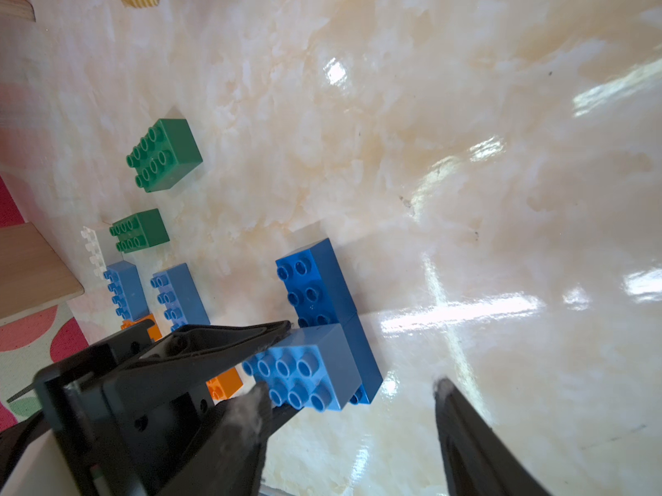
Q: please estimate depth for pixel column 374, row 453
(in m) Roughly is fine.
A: 0.21 m
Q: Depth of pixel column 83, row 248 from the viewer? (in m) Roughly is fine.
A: 0.45 m
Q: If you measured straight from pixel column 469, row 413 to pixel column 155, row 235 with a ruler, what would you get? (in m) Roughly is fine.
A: 0.29 m
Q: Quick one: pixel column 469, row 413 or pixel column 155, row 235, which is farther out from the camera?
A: Pixel column 155, row 235
